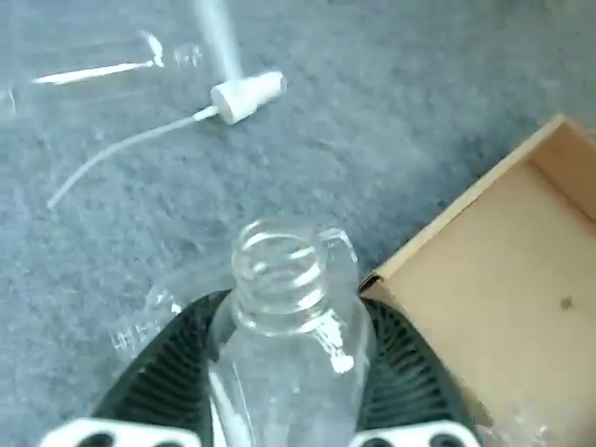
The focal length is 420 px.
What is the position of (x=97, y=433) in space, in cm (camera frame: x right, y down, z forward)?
(-3.6, 3.6, 7.1)

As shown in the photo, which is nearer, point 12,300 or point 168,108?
point 12,300

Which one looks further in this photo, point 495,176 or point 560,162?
point 560,162

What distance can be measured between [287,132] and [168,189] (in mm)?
76

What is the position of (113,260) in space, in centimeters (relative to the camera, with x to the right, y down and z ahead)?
(-9.8, 1.8, 21.0)

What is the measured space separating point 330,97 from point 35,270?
0.615 ft

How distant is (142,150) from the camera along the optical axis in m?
0.233

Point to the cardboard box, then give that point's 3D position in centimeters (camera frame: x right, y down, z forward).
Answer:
[522, 269], at (12.2, 2.6, 24.1)

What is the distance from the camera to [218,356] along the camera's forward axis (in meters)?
0.102

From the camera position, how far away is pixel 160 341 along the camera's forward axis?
0.318 feet

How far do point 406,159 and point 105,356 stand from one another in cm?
19.3

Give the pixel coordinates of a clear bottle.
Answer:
(285, 265)

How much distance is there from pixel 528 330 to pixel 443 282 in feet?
0.169

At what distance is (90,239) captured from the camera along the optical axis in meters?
0.212

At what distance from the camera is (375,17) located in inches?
11.54

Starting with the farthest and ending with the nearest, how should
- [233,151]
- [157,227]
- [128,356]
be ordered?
[233,151] > [157,227] > [128,356]

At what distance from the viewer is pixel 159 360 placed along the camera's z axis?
9.0 cm

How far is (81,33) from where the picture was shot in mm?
254

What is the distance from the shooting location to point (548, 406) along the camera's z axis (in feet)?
0.707
